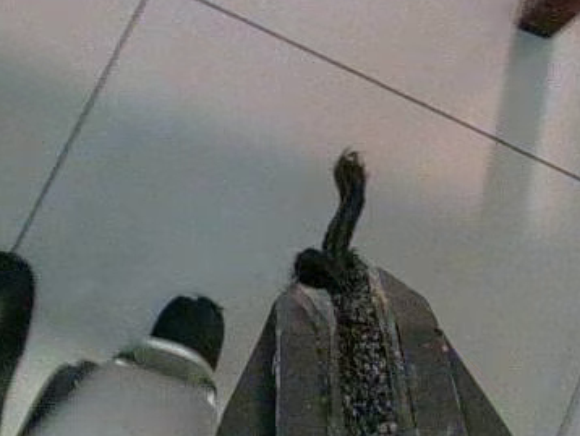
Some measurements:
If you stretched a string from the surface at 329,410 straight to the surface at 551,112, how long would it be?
28.7 inches
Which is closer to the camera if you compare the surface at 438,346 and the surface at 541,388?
the surface at 438,346
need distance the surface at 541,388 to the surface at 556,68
13.7 inches
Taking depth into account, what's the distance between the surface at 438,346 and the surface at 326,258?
1.0 inches
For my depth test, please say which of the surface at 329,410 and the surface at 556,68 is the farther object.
the surface at 556,68
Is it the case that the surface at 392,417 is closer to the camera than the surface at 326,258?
yes
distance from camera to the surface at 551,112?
28.8 inches
